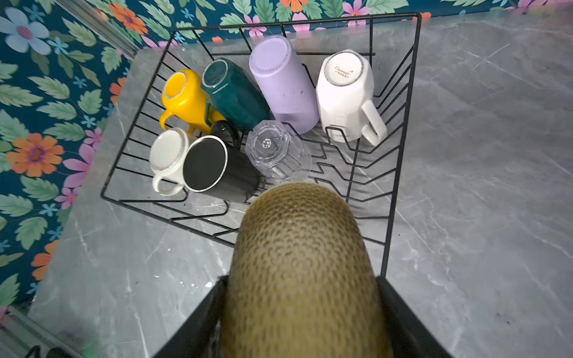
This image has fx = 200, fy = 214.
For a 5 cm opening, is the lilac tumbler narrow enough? no
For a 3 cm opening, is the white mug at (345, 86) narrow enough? no
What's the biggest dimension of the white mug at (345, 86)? The object referred to as the white mug at (345, 86) is roughly 12.0 cm long.
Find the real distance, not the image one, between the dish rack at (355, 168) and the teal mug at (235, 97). From the dish rack at (355, 168) to the teal mug at (235, 97) it is 22.3 cm.
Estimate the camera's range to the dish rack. The distance between the lens and the dish rack is 34.6 cm.
